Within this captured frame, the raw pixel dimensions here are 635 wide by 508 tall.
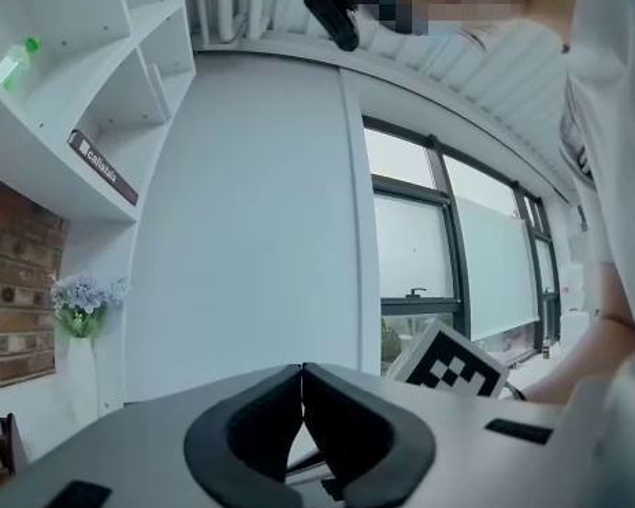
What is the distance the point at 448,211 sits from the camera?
5.005 feet

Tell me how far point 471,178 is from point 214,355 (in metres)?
2.610

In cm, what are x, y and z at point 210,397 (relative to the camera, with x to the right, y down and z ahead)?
(-4.2, 5.7, 6.4)

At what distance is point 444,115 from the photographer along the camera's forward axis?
61.34 inches

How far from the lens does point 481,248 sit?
5.289ft

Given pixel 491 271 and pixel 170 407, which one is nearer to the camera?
pixel 170 407

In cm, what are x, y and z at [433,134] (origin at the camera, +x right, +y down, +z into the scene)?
(112.1, -115.2, 173.2)

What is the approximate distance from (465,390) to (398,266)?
1.285 m

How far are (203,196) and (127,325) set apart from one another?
0.605 metres

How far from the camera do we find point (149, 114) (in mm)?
427

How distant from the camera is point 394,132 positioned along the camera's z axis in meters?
1.662

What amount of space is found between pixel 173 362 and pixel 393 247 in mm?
1332

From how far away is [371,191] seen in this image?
39.99 inches

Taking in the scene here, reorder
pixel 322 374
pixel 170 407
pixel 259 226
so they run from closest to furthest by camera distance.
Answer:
1. pixel 170 407
2. pixel 322 374
3. pixel 259 226

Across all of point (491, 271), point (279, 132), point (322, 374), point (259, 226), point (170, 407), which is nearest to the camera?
point (170, 407)

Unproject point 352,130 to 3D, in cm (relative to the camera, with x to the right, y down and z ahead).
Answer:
(20.7, -71.0, 110.0)

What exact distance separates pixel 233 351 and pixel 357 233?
71.5 cm

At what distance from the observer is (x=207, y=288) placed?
70.2 centimetres

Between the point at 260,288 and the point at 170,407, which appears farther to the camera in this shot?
the point at 260,288

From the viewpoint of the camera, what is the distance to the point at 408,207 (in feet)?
4.749

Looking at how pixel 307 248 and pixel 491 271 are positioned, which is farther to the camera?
pixel 491 271

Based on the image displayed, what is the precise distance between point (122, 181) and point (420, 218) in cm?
164.5

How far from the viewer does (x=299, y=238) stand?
2.791ft
